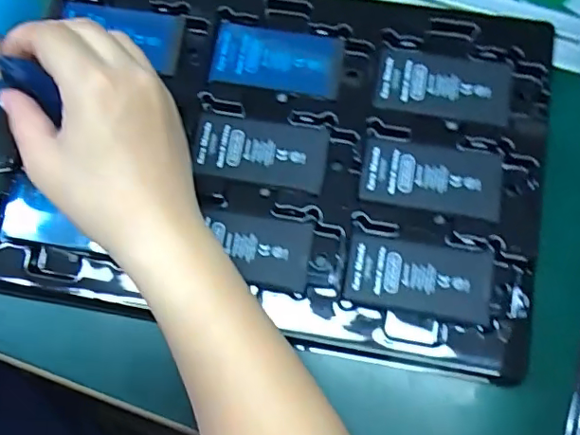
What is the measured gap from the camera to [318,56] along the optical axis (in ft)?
1.17

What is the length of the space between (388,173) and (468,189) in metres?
0.05

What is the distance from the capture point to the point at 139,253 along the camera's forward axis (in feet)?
0.79

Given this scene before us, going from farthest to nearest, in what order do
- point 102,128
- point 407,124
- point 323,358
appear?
point 407,124 > point 323,358 > point 102,128

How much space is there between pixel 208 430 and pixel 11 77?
0.676ft

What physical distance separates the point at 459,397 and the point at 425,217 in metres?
0.11

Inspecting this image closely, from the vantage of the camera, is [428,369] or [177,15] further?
[177,15]

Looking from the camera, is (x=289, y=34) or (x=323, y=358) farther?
(x=289, y=34)

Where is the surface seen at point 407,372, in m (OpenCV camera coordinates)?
(0.068, 0.090, 0.310)

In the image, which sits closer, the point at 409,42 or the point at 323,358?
the point at 323,358

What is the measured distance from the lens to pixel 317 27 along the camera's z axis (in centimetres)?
35.9

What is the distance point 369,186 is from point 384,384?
0.12 metres

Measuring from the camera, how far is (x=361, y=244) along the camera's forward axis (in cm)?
32.5

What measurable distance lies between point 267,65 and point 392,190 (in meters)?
0.12

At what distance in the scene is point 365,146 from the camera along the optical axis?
33.9cm

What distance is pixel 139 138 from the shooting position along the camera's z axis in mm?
242

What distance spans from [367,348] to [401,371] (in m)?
0.02

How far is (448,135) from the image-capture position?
1.134 feet

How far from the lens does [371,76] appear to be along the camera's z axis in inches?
13.81

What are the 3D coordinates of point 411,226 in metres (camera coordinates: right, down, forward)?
(0.074, 0.005, 0.330)

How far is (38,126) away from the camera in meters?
0.26

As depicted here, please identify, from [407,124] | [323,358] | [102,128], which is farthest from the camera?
[407,124]

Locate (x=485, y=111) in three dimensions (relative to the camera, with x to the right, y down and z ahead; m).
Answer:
(0.124, -0.067, 0.348)
